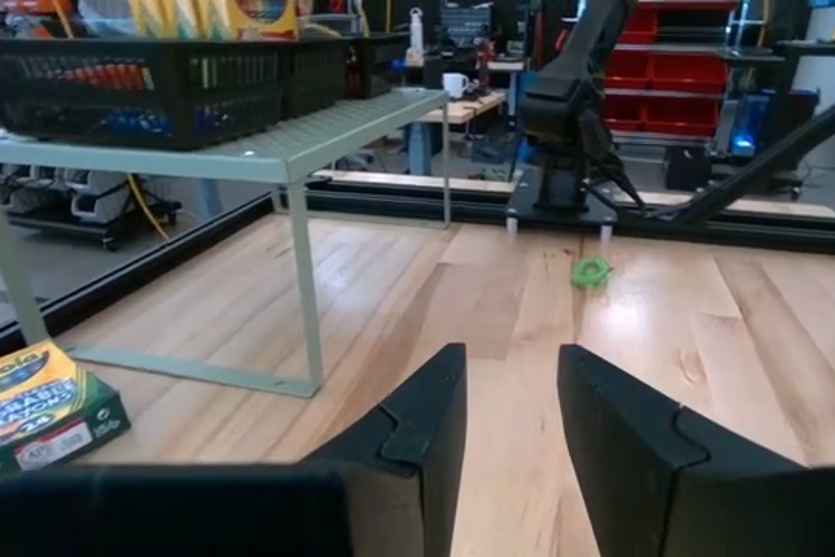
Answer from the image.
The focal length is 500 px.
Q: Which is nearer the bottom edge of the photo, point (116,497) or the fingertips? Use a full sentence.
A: Point (116,497) is closer to the bottom edge than the fingertips.
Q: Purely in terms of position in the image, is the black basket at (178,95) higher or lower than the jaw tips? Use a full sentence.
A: The black basket at (178,95) is higher in the image.
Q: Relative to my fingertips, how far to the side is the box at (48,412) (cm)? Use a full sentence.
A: The off-center distance of the box at (48,412) from the gripper centerline is 24.1 centimetres to the left.
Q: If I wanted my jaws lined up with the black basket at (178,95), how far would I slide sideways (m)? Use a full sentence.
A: To line the gripper up with the black basket at (178,95), it needs to move 0.157 metres to the left.
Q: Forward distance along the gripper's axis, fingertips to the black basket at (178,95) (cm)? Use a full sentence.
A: Along the gripper's pointing direction, the black basket at (178,95) lies ahead of the fingertips by 17.0 centimetres.
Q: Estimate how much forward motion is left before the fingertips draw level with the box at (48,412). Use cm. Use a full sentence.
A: Only counting the approach direction, the box at (48,412) is forward of the fingertip plane by 13.4 centimetres.
